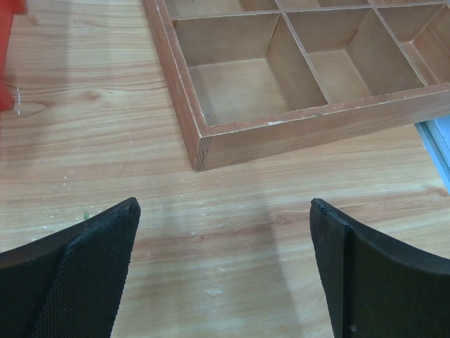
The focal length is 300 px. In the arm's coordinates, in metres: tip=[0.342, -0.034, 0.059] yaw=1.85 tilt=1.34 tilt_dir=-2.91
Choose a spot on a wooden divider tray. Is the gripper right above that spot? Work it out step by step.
Wooden divider tray: pixel (296, 74)
Spot straight below the gripper: (212, 232)
Offset right in the picture ≈ 0.054 m
Offset up in the picture ≈ 0.111 m
Picture right, in the arm's axes = (cos(yaw), sin(yaw)) = (cos(1.85), sin(1.85)) = (-0.276, 0.961)
Picture up, in the arm's axes = (-sin(yaw), cos(yaw)) = (-0.961, -0.276)
Move = offset right × picture right + offset up × picture up = 0.054 × (-0.276, 0.961) + 0.111 × (-0.961, -0.276) = (-0.122, 0.021) m
New position = tip + move = (0.342, -0.034) + (-0.122, 0.021) = (0.220, -0.013) m
Distance to move = √((-0.122)² + 0.021²) = 0.124 m
Lined up (within 0.02 m)? 0.124 ≥ 0.02, so no
